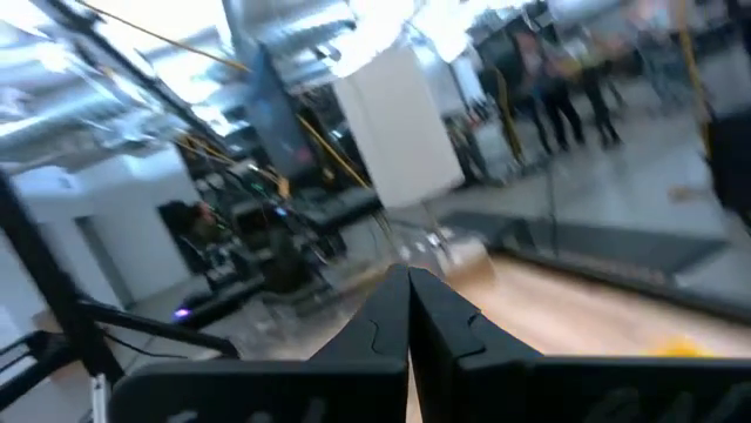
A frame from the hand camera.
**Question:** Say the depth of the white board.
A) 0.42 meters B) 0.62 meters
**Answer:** B

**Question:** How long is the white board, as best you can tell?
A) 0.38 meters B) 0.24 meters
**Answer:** B

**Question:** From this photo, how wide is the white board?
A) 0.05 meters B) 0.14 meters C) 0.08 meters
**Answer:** B

